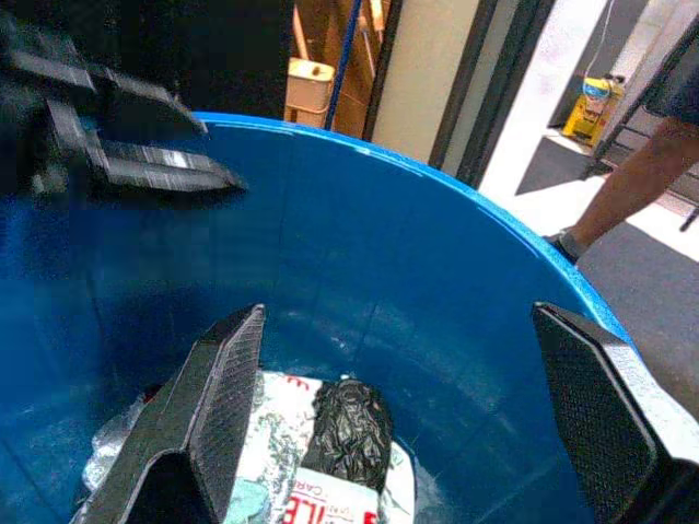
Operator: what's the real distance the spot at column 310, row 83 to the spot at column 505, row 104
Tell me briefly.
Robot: Around 50.1 cm, point to point.
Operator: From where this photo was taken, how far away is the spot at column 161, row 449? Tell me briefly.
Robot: That's 6.6 cm.
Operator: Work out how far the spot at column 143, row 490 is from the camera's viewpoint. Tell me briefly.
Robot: Its depth is about 6.2 cm.
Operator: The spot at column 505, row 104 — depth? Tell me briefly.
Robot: Looks like 98.2 cm.
